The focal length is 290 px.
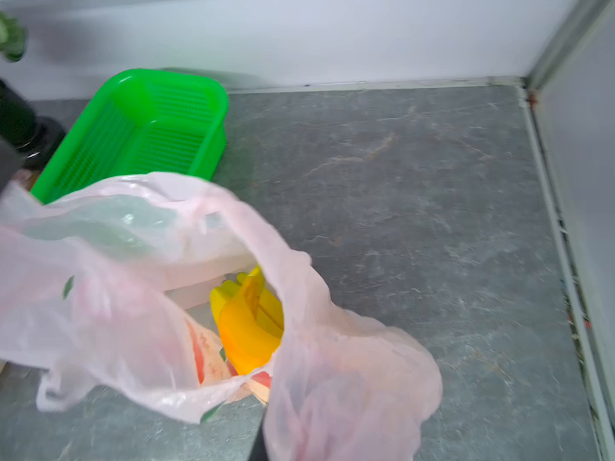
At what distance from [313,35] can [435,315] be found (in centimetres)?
47.4

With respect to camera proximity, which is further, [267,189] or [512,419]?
[267,189]

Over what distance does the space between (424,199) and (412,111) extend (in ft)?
0.56

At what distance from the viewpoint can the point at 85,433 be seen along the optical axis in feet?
1.28

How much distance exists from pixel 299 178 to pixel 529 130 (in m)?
0.40

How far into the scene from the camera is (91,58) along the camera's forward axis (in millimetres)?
569

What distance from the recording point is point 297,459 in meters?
0.06

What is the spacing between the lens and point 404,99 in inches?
21.81

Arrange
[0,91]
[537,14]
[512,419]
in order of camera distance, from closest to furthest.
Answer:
[512,419] < [0,91] < [537,14]

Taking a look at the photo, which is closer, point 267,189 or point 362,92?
point 267,189

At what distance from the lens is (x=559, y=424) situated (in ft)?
1.19

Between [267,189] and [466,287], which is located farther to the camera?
[267,189]

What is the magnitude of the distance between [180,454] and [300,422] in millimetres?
418

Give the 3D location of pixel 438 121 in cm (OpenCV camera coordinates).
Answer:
(23.4, -18.3, 53.0)

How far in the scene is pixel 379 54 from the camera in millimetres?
526

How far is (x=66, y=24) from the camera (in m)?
0.51

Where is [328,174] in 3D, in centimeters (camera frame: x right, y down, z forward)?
(3.7, -9.3, 51.0)

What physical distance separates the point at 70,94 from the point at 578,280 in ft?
3.42

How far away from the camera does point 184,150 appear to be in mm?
549

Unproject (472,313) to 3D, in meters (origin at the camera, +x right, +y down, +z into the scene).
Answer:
(0.228, 0.107, 0.413)

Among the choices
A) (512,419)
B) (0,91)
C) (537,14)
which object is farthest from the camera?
(537,14)

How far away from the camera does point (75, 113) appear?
24.76 inches

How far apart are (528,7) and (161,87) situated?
611 mm
